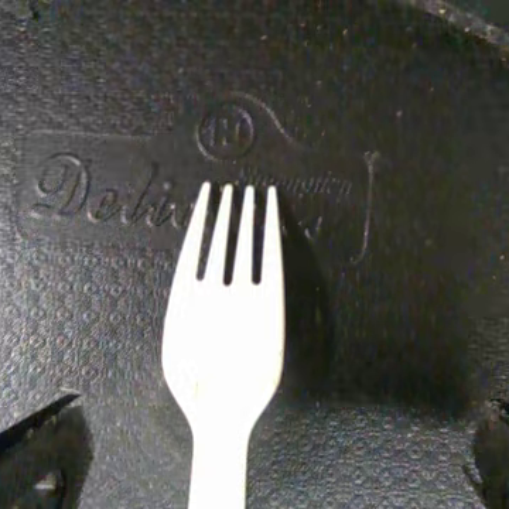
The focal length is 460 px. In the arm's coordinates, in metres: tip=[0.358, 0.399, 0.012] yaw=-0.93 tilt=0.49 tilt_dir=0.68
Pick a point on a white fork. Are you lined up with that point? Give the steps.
White fork: pixel (222, 344)
Spot straight below the gripper: (283, 405)
Offset right in the picture ≈ -0.013 m
Offset up in the picture ≈ 0.015 m
Picture right, in the arm's axes = (cos(yaw), sin(yaw)) = (cos(-0.93), sin(-0.93)) = (0.598, -0.802)
Picture up, in the arm's axes = (-sin(yaw), cos(yaw)) = (0.802, 0.598)
Move = offset right * picture right + offset up * picture up = -0.013 * (0.598, -0.802) + 0.015 * (0.802, 0.598) = (0.004, 0.019) m
Target = tip + move = (0.358, 0.399) + (0.004, 0.019) = (0.362, 0.418) m
Distance to move = sqrt(0.004^2 + 0.019^2) = 0.019 m
Lined up (within 0.02 m)? 0.019 < 0.02, so yes
